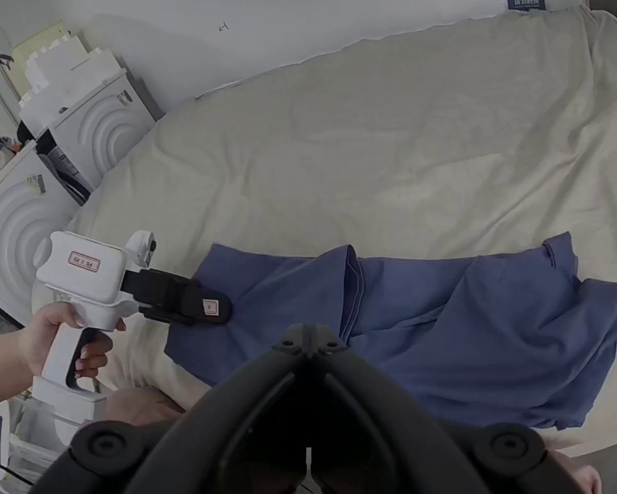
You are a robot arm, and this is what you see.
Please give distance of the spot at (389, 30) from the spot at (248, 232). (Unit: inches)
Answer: 40.7
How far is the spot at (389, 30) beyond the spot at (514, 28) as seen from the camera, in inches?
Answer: 14.1
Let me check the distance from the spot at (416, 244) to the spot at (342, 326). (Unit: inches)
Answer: 4.7
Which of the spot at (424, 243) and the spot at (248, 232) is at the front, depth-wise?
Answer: spot at (424, 243)
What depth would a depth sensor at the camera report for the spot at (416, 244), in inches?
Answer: 12.1
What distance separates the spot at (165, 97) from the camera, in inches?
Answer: 53.6
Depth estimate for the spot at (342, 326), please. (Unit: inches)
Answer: 10.9
